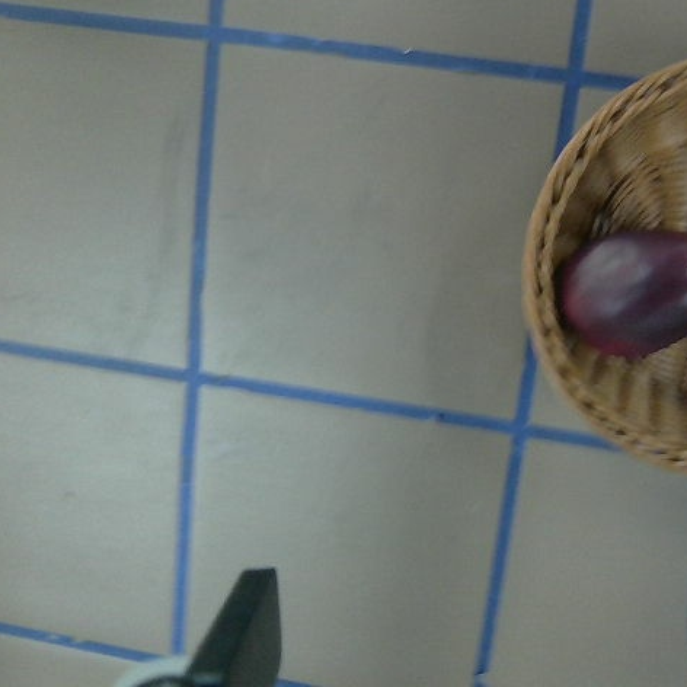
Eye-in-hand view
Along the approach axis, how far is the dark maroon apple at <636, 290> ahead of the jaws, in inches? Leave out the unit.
9.0
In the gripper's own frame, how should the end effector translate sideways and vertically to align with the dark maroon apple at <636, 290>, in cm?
right by 10.3 / up by 5.9
